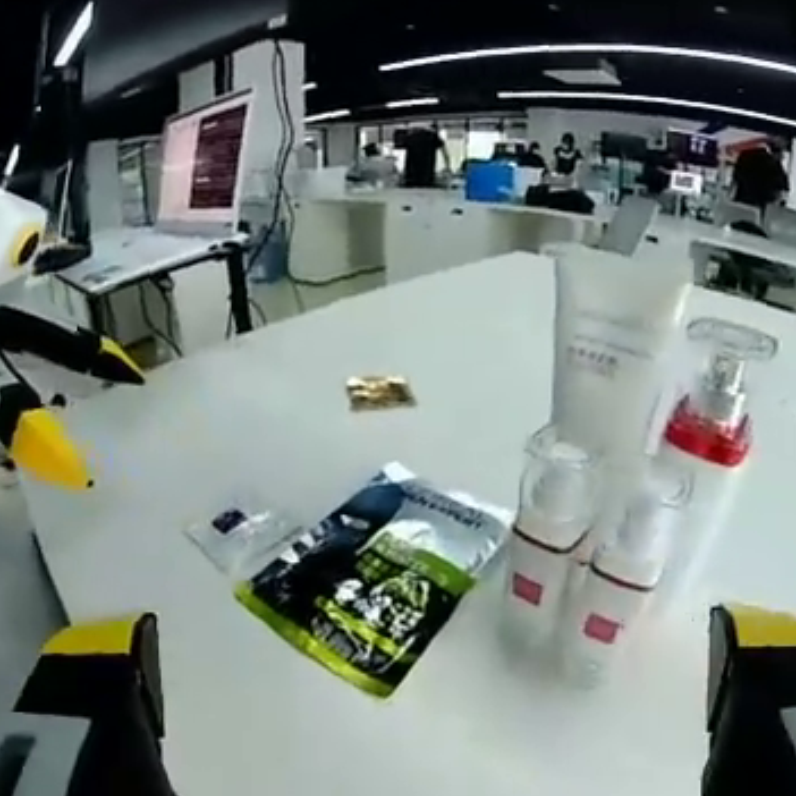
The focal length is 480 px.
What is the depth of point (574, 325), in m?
0.20
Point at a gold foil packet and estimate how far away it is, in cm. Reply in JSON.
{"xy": [379, 393], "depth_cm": 48.8}
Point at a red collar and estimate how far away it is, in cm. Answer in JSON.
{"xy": [706, 425], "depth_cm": 17.0}
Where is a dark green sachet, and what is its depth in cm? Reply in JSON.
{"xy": [373, 583], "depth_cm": 26.3}
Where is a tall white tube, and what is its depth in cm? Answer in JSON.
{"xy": [613, 348], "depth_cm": 19.1}
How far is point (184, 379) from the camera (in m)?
0.53
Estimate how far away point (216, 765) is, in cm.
15.7
